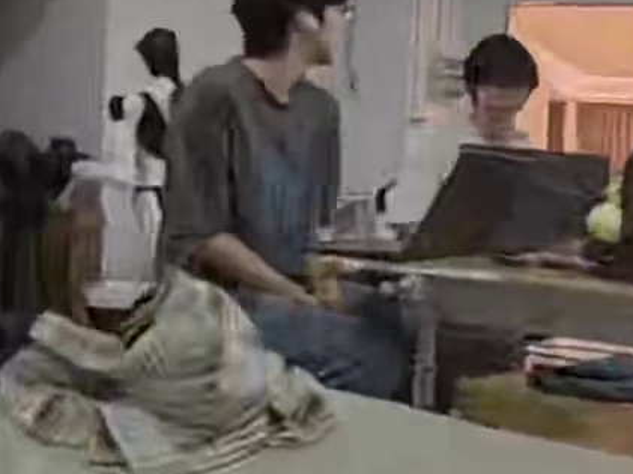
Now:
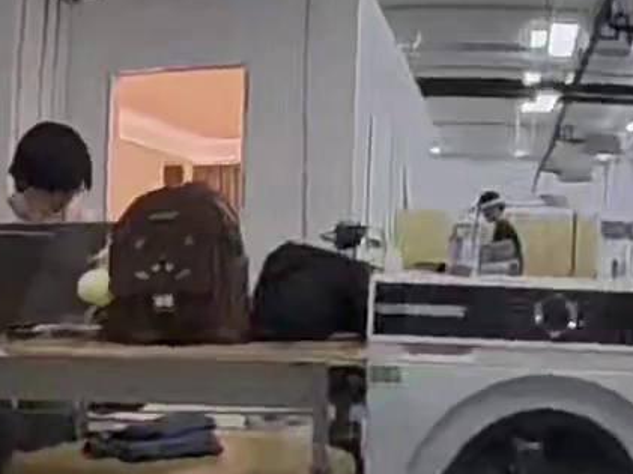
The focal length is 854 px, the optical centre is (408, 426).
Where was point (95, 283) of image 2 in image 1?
[606, 218]
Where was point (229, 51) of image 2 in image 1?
out of view
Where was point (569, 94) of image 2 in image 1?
out of view
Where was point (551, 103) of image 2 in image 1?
out of view
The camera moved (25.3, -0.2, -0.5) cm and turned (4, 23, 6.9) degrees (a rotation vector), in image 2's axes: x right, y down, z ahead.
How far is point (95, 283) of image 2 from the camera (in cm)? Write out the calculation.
Same point in image 1: (606, 218)
Lens distortion: too large to triangulate
Depth by eye ≈ 132.4 cm
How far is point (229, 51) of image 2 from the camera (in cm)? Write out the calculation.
Same point in image 1: out of view, so can't triangulate
Depth by eye ≈ 590.3 cm
